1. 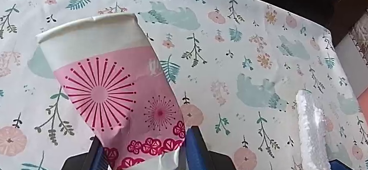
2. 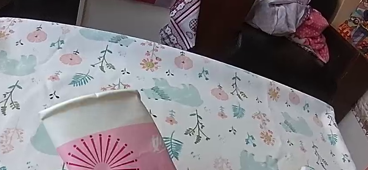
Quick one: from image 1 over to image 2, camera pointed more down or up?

Up

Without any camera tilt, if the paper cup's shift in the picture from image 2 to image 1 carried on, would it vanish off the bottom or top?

Top

